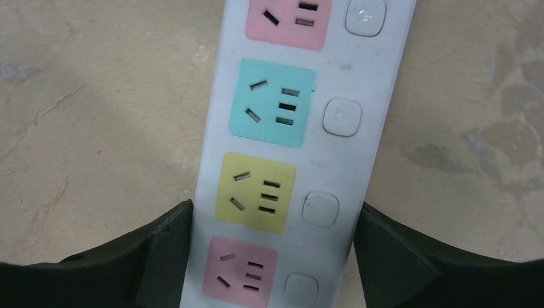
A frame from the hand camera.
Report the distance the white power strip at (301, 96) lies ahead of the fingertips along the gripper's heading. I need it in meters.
0.012 meters from the fingertips.

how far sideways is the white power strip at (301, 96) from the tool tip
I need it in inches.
0.5 inches right or so.

